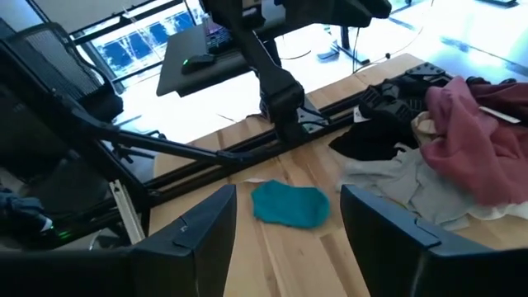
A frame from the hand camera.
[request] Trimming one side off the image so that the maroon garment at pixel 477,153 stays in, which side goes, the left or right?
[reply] left
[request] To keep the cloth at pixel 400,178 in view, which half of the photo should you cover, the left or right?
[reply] left
